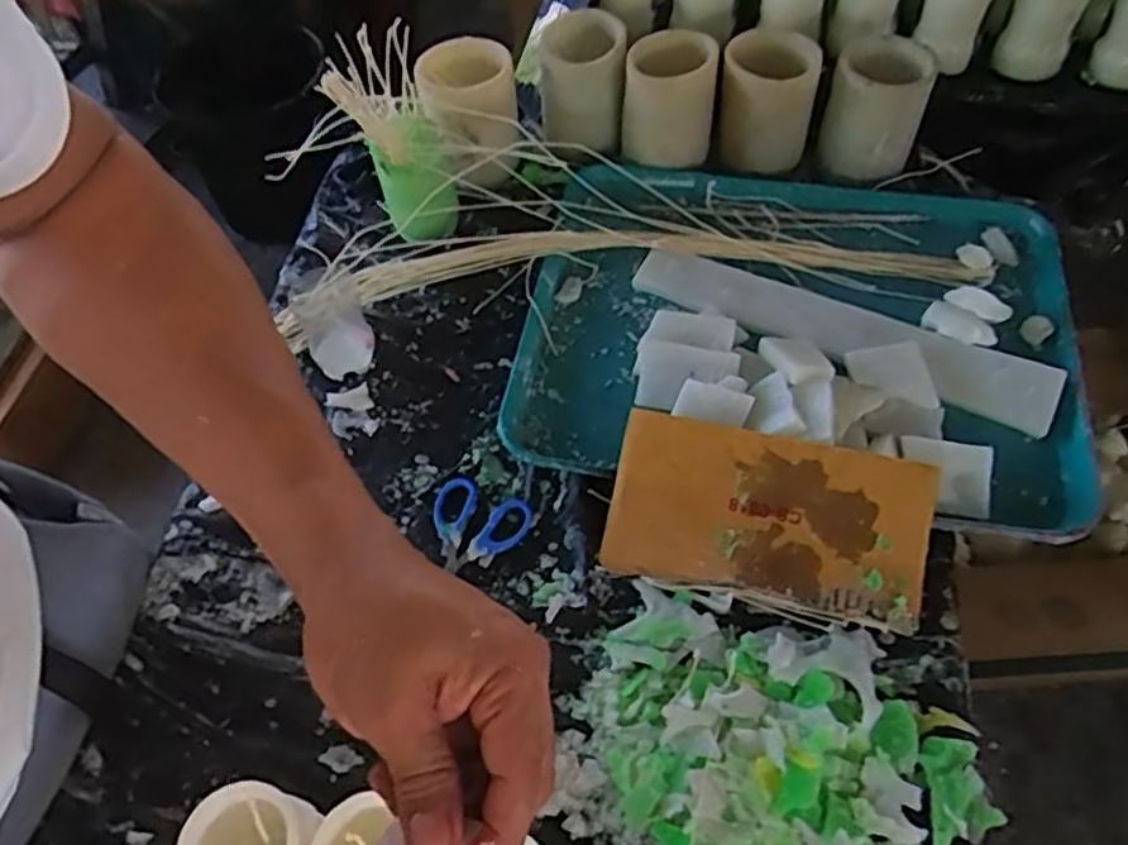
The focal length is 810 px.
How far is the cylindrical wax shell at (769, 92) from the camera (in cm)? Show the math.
Edge pixels: (769, 28), (769, 174)
Actual size: about 14.2 cm
Apparent size = 174 - 28 = 146 px
Distance = focal length * actual size / apparent size = 810 * 14.2 / 146 = 78.8 cm
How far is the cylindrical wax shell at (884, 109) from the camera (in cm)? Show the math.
Edge pixels: (894, 34), (853, 182)
Actual size: about 14.4 cm
Apparent size = sqrt((894 - 853)^2 + (182 - 34)^2) = 154 px
Distance = focal length * actual size / apparent size = 810 * 14.4 / 154 = 75.7 cm
